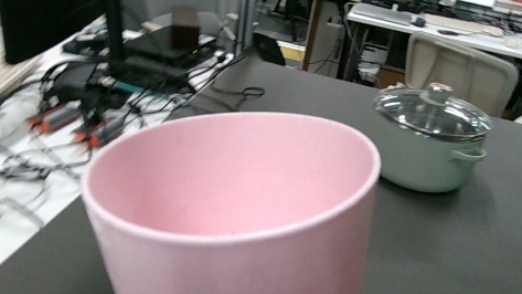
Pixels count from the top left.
1. If the silver pot at (x=428, y=133) is the target, which direction of camera turn would worsen the aim, left or right?
Left.
2. With columns numbered from the left edge, is the column shift that would bring the silver pot at (x=428, y=133) to the centre negative or positive?
Negative.
